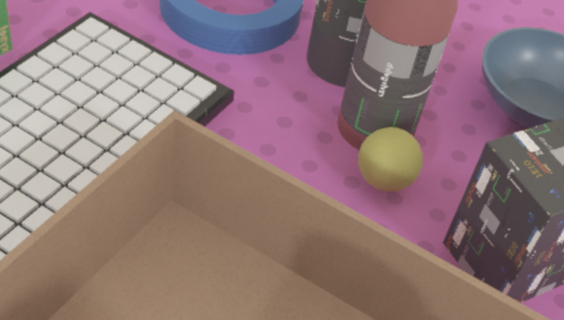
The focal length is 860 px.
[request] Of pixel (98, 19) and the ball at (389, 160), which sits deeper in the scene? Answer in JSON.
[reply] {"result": "pixel (98, 19)"}
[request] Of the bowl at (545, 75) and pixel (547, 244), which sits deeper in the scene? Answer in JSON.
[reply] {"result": "bowl at (545, 75)"}
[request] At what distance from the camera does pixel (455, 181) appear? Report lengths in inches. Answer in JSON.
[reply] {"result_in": 23.3}
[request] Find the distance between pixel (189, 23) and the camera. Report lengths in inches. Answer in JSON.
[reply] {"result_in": 25.3}
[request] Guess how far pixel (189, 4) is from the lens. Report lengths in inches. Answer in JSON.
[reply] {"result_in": 25.6}
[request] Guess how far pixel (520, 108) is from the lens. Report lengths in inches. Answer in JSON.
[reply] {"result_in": 23.7}
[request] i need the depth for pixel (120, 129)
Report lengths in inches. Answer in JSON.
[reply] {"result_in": 22.2}
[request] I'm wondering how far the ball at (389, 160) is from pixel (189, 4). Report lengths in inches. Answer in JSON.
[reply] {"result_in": 8.2}
